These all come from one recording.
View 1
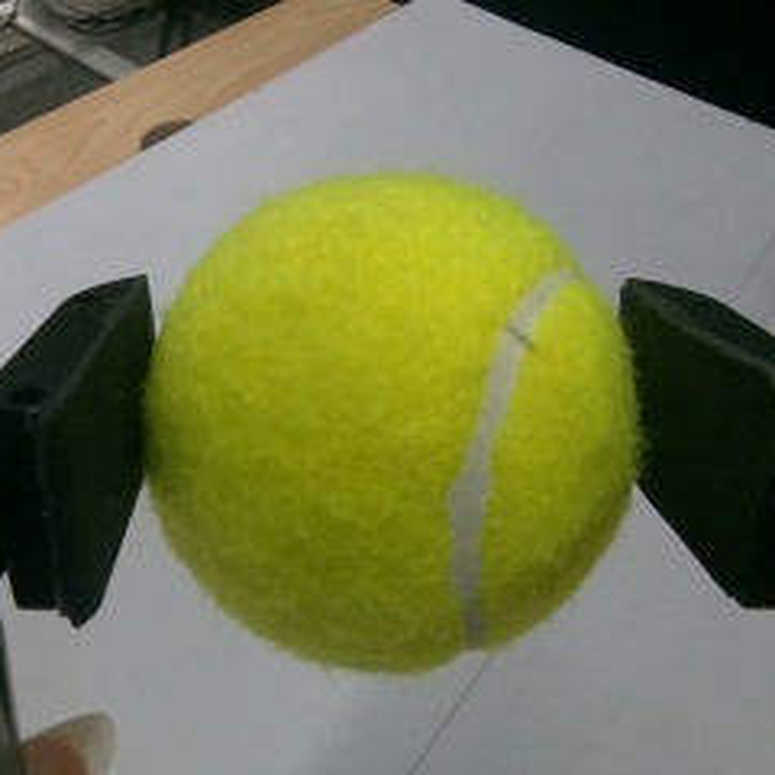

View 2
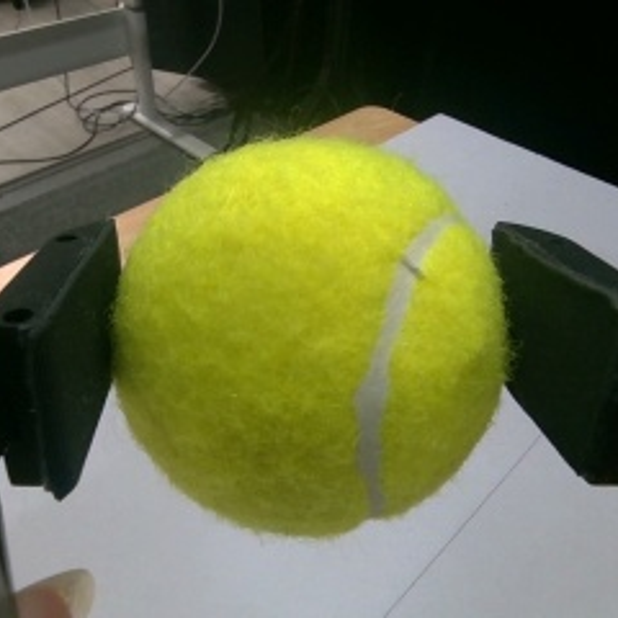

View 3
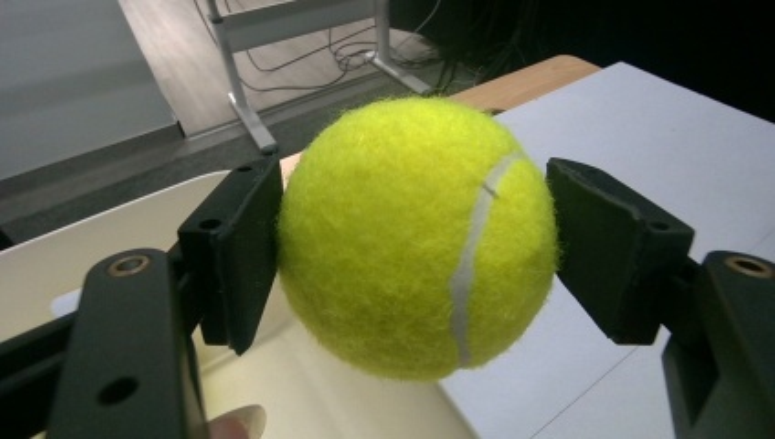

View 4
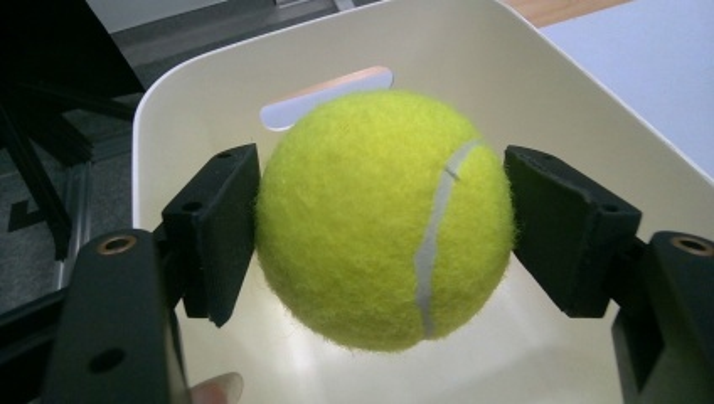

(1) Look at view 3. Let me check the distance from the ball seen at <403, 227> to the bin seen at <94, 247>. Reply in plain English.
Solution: The ball seen at <403, 227> and the bin seen at <94, 247> sit about 20.4 cm from each other.
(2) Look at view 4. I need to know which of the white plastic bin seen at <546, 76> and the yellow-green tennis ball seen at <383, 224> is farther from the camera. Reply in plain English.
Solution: Looking at the white plastic bin seen at <546, 76> and the yellow-green tennis ball seen at <383, 224>, the one further back is the white plastic bin.
